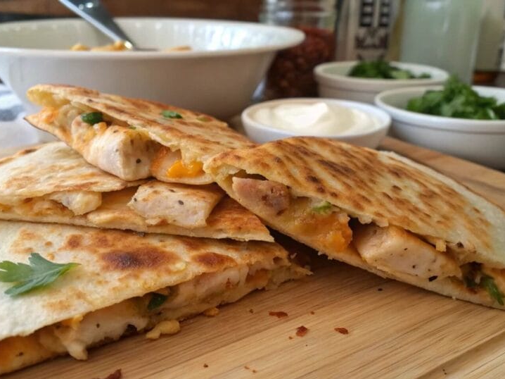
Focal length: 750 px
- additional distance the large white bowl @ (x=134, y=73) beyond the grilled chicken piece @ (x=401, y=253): 4.4 inches
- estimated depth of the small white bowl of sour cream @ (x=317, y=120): 15.1 inches
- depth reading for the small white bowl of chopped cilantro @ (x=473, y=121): 15.5 inches
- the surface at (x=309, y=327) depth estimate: 10.5 inches
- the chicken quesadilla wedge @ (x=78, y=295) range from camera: 9.9 inches
